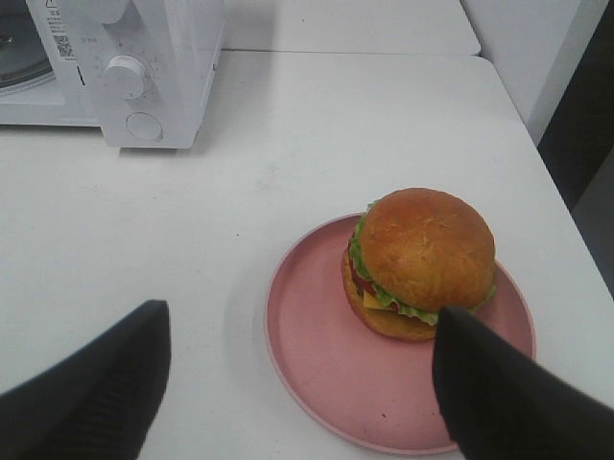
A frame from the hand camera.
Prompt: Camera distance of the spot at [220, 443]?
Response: 12.7 in

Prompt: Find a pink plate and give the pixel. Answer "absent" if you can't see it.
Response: [317, 364]

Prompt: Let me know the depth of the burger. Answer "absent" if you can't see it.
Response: 12.3 in

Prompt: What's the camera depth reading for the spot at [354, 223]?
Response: 16.5 in

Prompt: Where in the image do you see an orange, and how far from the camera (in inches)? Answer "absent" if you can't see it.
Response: absent

